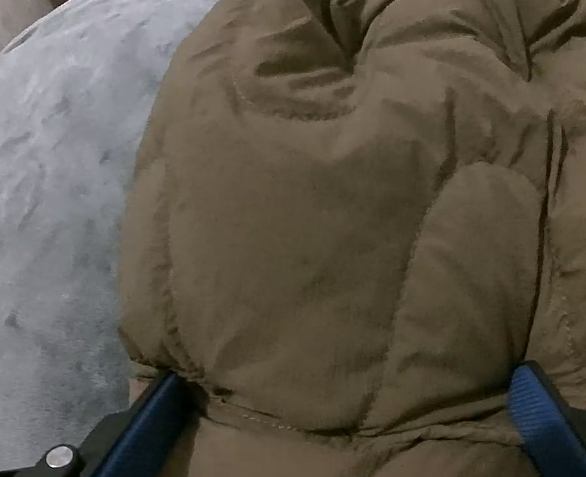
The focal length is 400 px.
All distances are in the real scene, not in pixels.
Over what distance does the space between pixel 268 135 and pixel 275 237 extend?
28mm

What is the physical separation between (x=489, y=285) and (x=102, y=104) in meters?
0.237

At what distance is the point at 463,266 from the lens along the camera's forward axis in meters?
0.090

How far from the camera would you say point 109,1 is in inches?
17.07

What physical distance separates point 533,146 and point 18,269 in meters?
0.194

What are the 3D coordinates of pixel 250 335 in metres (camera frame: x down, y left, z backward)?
(0.023, 0.010, -0.093)

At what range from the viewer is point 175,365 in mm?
101

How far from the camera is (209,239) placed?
0.327 ft

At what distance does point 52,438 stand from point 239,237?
0.085 meters

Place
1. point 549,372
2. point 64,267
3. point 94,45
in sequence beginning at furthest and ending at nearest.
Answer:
point 94,45 > point 64,267 > point 549,372

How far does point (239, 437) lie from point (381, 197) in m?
0.070

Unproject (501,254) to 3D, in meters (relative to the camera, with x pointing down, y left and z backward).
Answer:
(0.003, -0.052, -0.090)

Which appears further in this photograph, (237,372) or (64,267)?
(64,267)

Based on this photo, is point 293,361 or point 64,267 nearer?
point 293,361

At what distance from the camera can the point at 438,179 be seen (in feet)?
0.320

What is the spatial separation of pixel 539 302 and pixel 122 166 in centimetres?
17.5

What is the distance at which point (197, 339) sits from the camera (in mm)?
98

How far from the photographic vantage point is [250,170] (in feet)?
0.328

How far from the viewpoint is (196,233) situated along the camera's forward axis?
10.1 centimetres

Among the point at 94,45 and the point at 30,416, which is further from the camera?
the point at 94,45

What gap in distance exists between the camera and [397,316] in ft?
0.295

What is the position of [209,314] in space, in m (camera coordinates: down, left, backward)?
(0.018, 0.021, -0.097)

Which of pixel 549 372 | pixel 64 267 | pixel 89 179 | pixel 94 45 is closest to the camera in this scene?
pixel 549 372
